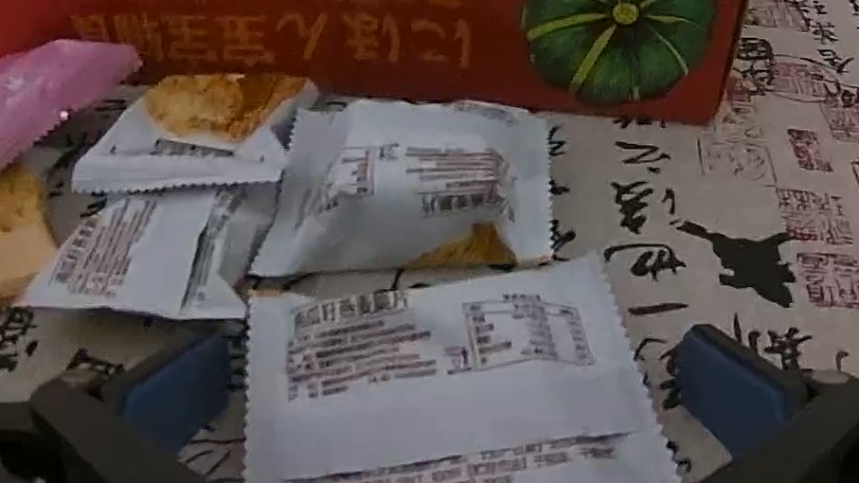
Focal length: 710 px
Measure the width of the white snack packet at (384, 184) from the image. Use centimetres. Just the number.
4.4
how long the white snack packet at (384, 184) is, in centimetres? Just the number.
6.9
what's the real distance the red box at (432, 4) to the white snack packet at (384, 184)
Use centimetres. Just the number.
7.2
